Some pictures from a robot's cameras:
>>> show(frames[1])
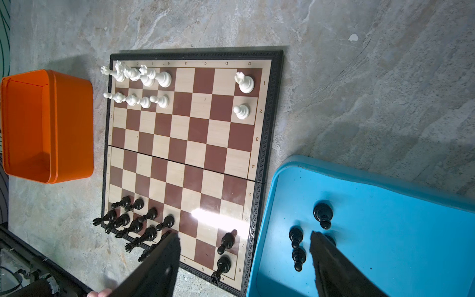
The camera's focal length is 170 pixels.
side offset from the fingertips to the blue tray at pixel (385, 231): right by 0.144 m
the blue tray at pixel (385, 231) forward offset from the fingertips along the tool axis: 0.051 m
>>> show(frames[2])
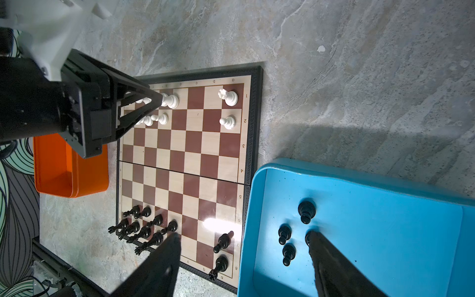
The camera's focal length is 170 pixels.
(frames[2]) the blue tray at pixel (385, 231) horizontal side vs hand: right
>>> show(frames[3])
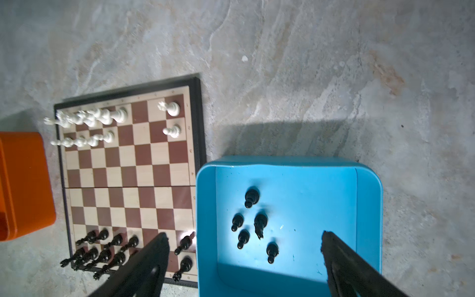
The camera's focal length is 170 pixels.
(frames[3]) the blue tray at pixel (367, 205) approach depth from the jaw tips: 0.065 m
